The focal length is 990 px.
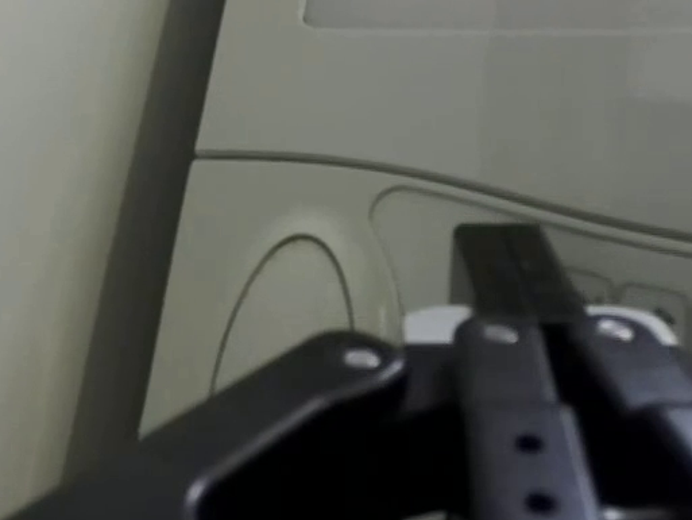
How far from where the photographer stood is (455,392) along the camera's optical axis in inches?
4.69

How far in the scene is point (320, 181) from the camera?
199mm

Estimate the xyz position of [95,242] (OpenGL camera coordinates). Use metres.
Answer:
(-0.053, 0.004, -0.208)

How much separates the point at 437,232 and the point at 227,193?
0.05 m

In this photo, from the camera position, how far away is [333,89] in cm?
20.6

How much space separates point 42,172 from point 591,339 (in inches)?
4.38

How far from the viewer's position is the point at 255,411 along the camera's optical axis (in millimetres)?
111

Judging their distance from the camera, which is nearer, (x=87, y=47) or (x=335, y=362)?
(x=335, y=362)

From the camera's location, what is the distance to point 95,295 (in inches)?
8.26

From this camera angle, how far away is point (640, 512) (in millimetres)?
102

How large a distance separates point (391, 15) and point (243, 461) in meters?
0.13

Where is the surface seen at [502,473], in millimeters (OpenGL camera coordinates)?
(14, -20, -95)

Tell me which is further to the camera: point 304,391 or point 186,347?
point 186,347

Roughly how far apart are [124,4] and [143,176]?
1.54 inches

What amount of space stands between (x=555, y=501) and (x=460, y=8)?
5.30 inches

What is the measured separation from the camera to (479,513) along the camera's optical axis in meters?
0.09

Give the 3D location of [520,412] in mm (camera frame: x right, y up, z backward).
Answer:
(18, -16, -105)

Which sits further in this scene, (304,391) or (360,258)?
(360,258)

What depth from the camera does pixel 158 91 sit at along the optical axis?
230 mm

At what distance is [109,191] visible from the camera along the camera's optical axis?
0.699 feet

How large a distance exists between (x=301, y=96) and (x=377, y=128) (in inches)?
0.80
